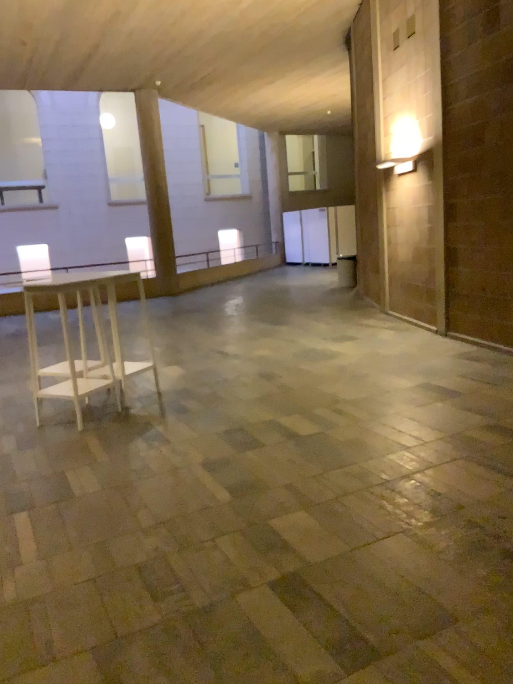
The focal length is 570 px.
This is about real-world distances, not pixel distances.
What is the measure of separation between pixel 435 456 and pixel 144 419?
2.29 metres

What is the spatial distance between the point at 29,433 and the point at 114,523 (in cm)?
184

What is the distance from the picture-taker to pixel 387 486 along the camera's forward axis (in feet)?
10.4

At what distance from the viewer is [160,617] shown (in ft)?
7.35

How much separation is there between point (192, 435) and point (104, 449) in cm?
63

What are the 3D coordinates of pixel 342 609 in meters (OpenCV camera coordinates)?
(0.33, 1.05, 2.20)

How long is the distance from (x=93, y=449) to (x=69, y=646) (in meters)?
2.02

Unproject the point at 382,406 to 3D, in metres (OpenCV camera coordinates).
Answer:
(1.00, 0.56, 4.50)

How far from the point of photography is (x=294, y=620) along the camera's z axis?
7.09ft

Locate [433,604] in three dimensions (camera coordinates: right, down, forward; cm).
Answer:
(68, 103, 219)

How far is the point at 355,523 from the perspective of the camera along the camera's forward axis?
2816 millimetres

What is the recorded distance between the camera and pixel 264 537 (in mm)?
2752

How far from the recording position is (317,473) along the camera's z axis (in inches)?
134

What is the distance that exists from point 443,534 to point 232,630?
3.64 feet

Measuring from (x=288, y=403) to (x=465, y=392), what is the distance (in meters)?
1.44

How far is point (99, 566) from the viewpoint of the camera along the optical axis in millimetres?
2615

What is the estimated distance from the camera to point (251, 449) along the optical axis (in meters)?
3.87

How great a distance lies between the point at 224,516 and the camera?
2986 millimetres
